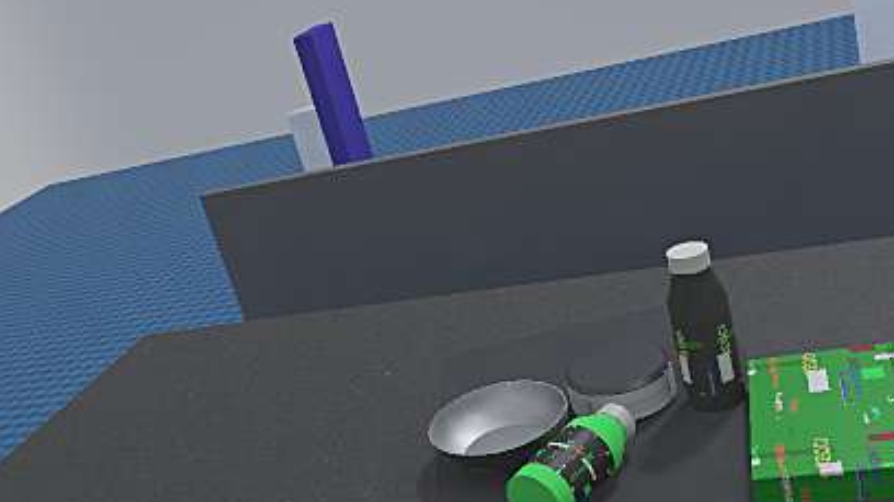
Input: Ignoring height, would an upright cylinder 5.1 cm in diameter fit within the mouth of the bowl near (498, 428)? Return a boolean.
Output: True
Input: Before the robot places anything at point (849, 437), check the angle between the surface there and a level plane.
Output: 0 degrees.
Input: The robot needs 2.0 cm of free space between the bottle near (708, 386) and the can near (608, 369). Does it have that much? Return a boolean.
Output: False
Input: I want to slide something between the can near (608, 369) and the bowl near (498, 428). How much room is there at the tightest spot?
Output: 1.0 cm.
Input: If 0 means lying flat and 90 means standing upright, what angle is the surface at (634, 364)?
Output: 0 degrees.
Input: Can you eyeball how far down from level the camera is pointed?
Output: 19 degrees.
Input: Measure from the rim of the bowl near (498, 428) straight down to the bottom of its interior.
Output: 2.9 cm.
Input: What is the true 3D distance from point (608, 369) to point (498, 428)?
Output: 10.3 cm.
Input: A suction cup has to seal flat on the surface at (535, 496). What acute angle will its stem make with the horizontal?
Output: 0 degrees.
